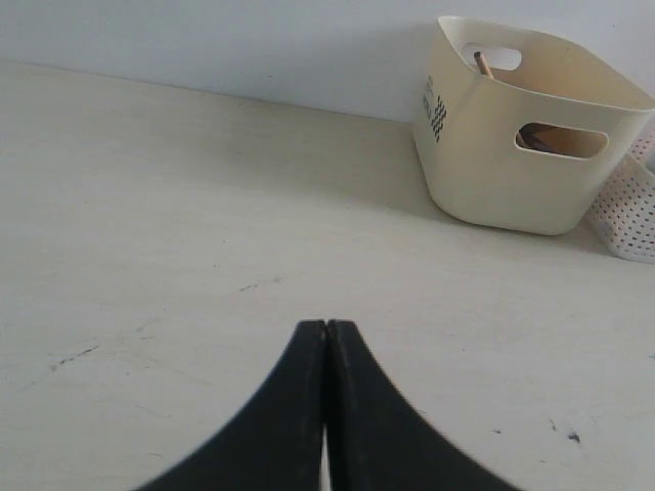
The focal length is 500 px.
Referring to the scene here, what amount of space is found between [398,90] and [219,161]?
10.64 inches

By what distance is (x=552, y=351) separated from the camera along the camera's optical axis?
1.226 feet

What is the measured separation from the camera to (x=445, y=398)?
0.32 metres

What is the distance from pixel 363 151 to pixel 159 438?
397 mm

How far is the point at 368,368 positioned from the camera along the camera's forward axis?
92 millimetres

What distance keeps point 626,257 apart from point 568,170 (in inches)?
4.81

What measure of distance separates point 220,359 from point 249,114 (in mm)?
375

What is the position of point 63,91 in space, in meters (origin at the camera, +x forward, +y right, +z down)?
(0.587, -0.301, -0.151)

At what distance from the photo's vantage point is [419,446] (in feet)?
0.23

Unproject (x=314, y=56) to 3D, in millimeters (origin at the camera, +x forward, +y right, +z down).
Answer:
(629, -13, -207)

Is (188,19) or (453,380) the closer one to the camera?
(453,380)

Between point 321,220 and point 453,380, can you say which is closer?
point 453,380

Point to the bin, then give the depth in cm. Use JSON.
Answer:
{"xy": [512, 174], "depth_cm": 45.2}

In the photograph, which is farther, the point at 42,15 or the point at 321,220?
the point at 42,15

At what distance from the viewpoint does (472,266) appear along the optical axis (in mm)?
443

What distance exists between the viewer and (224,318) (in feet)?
1.14

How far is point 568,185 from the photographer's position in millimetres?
459

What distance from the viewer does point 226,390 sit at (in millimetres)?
302
